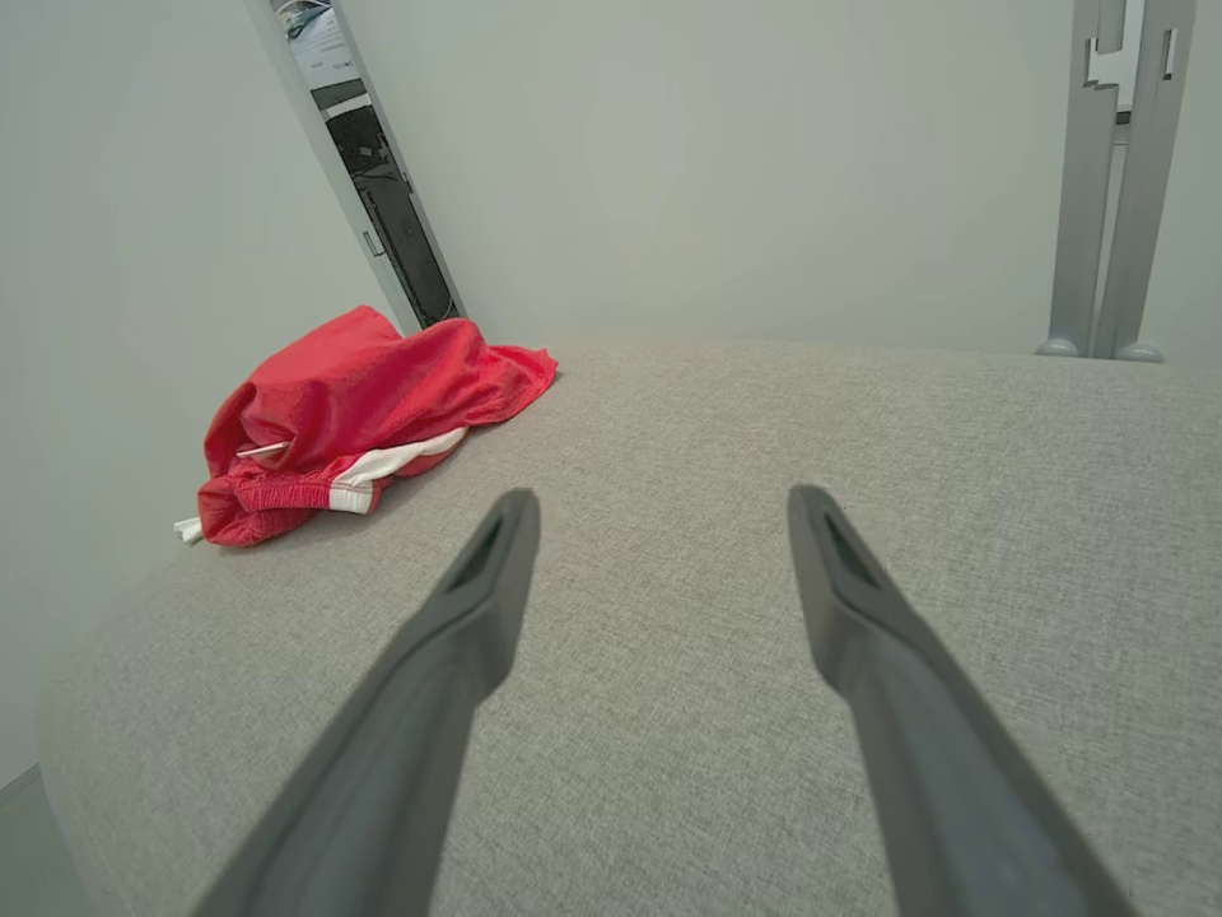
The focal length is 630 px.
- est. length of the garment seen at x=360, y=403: 22.6 centimetres.
